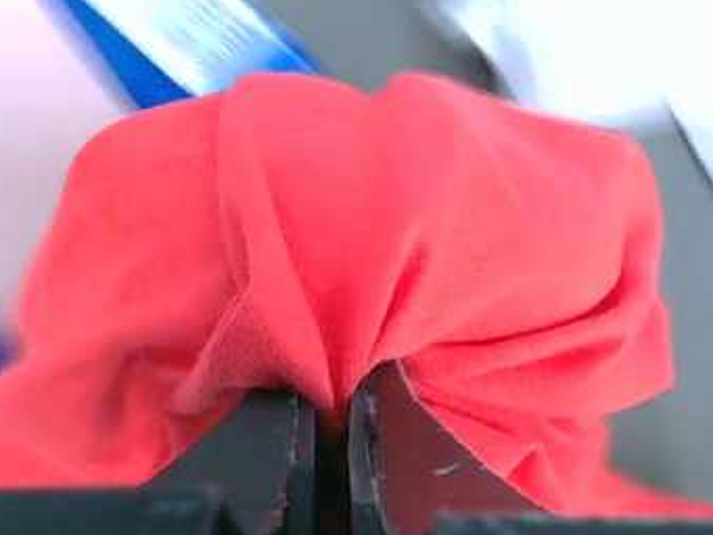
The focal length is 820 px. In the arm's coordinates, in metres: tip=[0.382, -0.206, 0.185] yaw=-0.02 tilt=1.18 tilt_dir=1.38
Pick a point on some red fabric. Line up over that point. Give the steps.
Red fabric: pixel (281, 230)
Spot straight below the gripper: (335, 348)
Error right in the picture ≈ -0.019 m
Error up in the picture ≈ 0.012 m
Picture right, in the arm's axes = (cos(yaw), sin(yaw)) = (cos(-0.02), sin(-0.02)) = (1.000, -0.020)
Picture up, in the arm's axes = (-sin(yaw), cos(yaw)) = (0.020, 1.000)
Move = error right × picture right + error up × picture up = -0.019 × (1.000, -0.020) + 0.012 × (0.020, 1.000) = (-0.019, 0.012) m
Target = tip + move = (0.382, -0.206) + (-0.019, 0.012) = (0.363, -0.194) m
Distance to move = √((-0.019)² + 0.012²) = 0.022 m
Lined up before moving (within 0.02 m)? 0.022 ≥ 0.02, so no
